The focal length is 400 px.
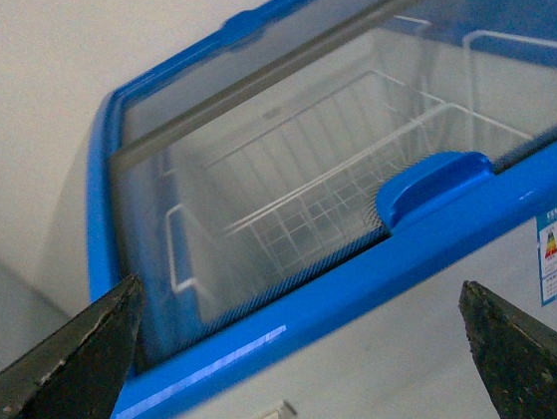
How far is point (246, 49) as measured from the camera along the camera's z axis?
0.591 m

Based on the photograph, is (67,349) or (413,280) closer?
(67,349)

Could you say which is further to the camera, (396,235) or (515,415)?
(396,235)

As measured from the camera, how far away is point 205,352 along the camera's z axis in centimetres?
24.5

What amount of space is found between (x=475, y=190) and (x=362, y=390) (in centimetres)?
16.3

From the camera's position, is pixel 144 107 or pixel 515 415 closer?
pixel 515 415

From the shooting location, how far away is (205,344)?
0.249 metres

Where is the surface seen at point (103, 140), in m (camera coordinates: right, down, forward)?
(-0.227, -0.090, 0.506)

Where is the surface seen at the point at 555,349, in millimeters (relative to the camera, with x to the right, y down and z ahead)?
(51, 26, 75)

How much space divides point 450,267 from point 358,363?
0.296ft

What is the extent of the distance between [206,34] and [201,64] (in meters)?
0.106

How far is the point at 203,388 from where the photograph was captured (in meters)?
0.238

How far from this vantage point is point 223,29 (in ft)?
2.187

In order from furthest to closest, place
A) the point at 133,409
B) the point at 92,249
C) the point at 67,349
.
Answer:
the point at 92,249 → the point at 133,409 → the point at 67,349

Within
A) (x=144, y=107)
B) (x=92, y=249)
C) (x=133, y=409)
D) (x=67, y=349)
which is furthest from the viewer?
(x=144, y=107)

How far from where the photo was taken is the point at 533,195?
0.245 metres

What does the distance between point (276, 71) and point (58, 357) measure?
20.25 inches

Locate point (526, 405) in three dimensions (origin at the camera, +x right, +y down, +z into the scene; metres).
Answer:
(0.049, 0.039, 0.079)

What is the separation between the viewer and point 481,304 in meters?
0.092

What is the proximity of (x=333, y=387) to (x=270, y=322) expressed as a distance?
0.080m

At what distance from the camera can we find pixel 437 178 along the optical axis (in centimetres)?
26.2

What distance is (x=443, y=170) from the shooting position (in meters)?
0.261

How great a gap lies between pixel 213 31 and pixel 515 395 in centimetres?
72.0
